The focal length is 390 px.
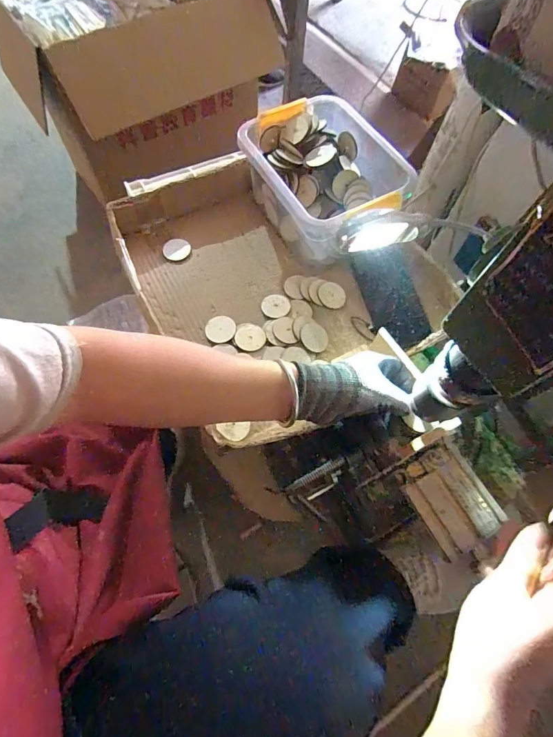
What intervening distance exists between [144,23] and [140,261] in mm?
817

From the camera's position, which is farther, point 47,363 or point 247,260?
point 247,260

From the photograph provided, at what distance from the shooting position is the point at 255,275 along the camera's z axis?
0.599m

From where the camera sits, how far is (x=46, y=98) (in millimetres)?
1072

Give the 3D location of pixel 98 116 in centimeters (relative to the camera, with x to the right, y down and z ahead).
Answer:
(-54.9, -77.8, 112.7)

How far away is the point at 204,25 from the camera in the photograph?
0.989m

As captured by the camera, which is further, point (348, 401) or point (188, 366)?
point (348, 401)

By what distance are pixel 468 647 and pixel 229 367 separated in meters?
0.271

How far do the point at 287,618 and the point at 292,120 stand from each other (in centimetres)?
64.4

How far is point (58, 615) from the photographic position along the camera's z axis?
36.6cm

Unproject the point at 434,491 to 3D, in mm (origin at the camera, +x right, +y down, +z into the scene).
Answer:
(193, 152, 500)

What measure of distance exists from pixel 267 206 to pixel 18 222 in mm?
1464

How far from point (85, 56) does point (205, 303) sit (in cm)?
94.3

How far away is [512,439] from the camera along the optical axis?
768 mm

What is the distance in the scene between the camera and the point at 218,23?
3.272 feet

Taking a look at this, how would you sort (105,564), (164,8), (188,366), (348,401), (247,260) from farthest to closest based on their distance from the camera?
(164,8)
(247,260)
(105,564)
(348,401)
(188,366)

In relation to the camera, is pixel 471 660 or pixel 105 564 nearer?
pixel 471 660

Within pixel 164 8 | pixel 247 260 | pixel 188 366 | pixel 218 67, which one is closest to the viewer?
pixel 188 366

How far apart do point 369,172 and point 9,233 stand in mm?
1604

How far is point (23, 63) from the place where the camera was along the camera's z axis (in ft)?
3.315

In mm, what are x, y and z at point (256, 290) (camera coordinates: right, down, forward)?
(-33, -120, 587)

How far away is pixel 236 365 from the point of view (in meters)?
0.355

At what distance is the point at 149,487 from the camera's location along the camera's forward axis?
0.505 meters
